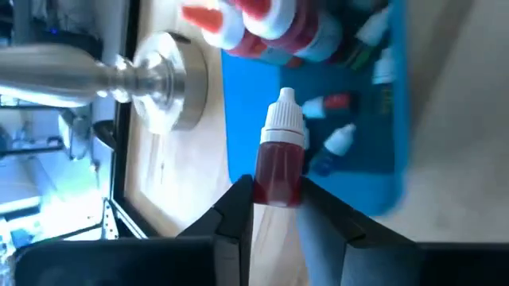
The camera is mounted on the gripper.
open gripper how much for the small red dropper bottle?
0.7 inches

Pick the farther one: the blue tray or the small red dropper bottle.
the blue tray

